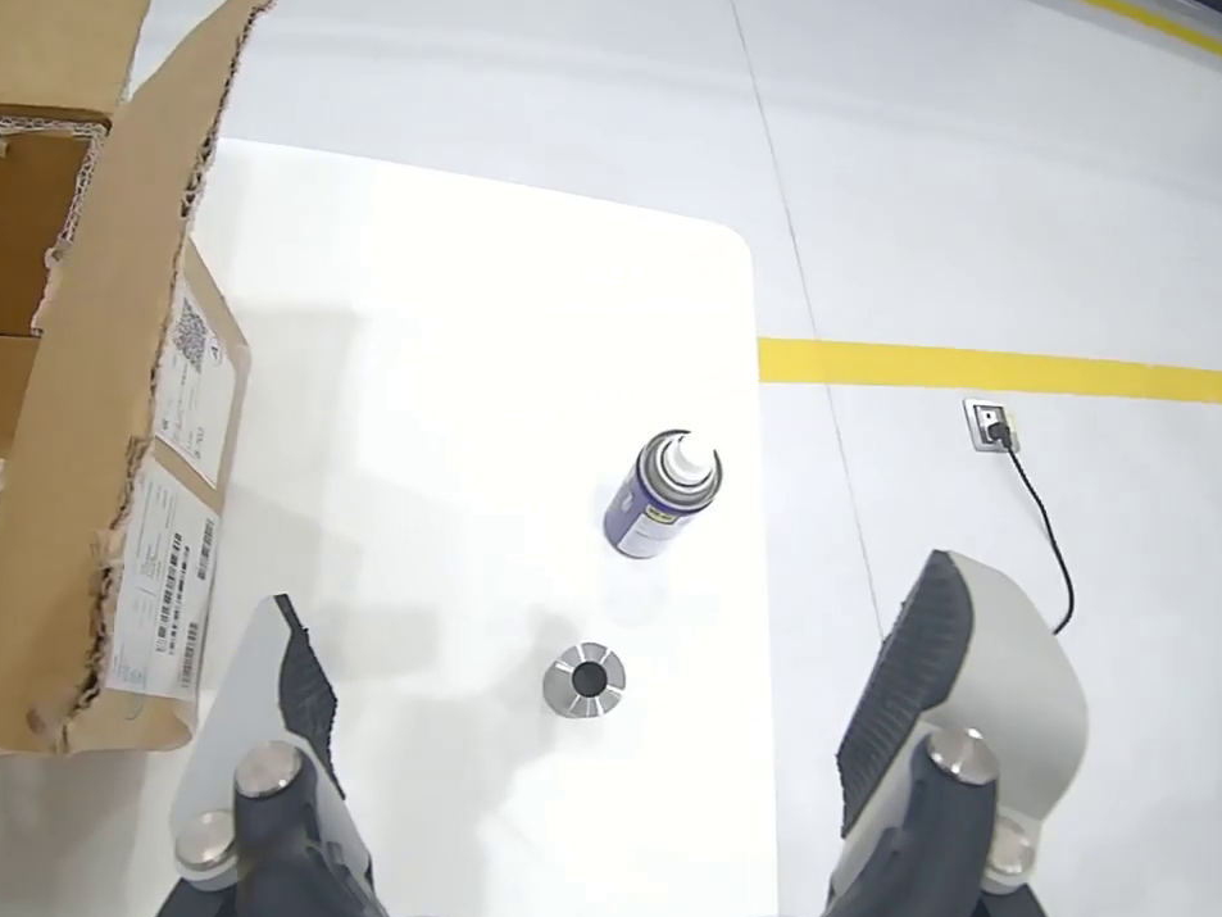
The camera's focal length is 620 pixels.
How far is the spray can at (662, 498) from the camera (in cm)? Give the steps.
True span ≈ 4.0 cm
Endpoints: (628, 474), (692, 520)
Apparent span = √((692 − 628)² + (520 − 474)²) = 79 px
Distance from the camera = focal length × true span ÷ apparent span = 620 × 4.0 ÷ 79 = 31.4 cm
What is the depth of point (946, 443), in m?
1.230
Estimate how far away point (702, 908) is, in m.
0.346
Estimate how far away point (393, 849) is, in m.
0.321
